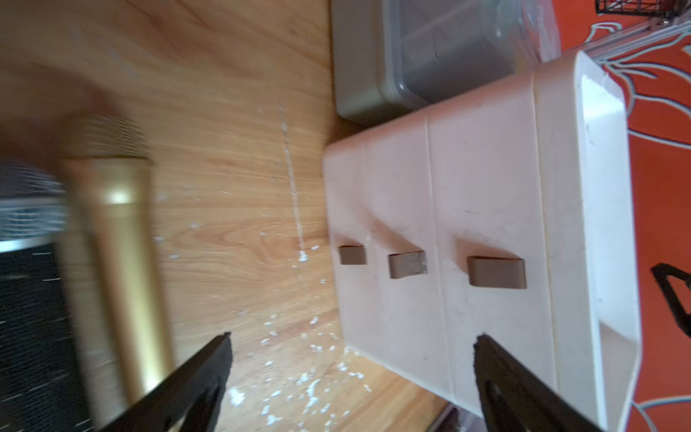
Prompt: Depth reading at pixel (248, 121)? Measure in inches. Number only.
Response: 10

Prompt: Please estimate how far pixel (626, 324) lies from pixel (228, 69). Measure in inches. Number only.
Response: 20

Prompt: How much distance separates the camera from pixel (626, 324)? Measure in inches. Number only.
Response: 11

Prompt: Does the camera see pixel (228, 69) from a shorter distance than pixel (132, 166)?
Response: nope

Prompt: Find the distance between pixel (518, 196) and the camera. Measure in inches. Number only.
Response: 6

